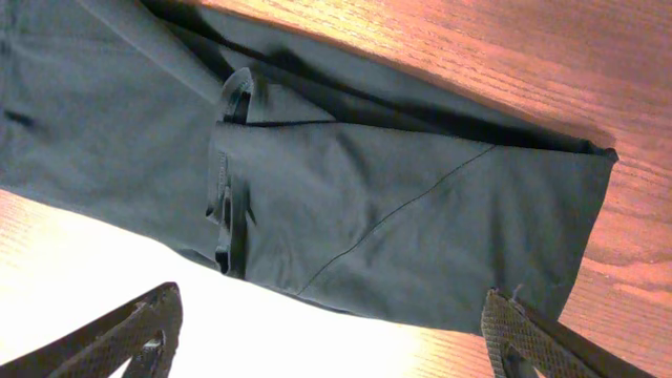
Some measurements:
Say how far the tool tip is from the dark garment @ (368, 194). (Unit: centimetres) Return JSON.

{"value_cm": 14.2}

